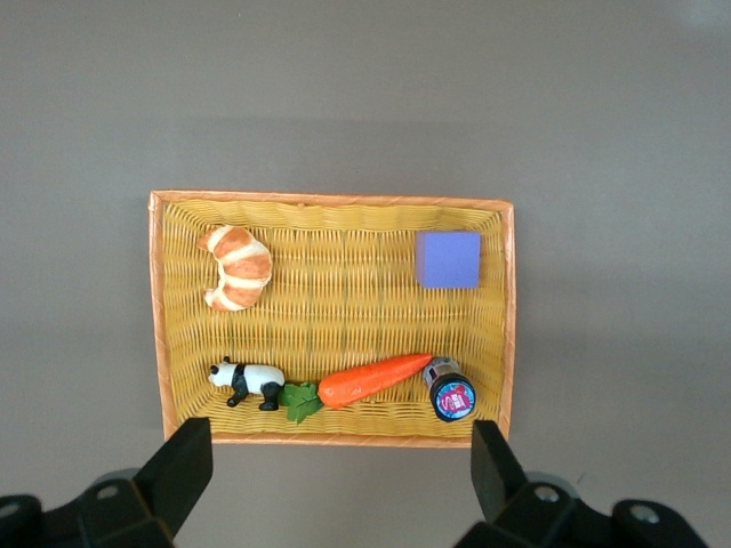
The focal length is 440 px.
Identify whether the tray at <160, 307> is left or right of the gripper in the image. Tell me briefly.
Aligning the TCP with the tray at <160, 307> requires a shift to the left.
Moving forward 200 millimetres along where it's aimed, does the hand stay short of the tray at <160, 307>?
yes
